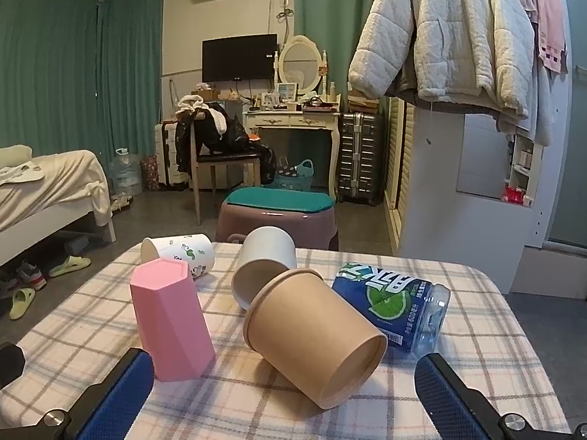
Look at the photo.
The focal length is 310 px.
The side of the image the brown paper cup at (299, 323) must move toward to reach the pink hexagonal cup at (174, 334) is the left.
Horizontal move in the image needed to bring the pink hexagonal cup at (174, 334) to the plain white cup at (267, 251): right.
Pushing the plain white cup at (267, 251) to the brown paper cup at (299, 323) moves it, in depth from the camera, closer
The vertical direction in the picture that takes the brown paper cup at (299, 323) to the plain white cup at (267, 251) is up.
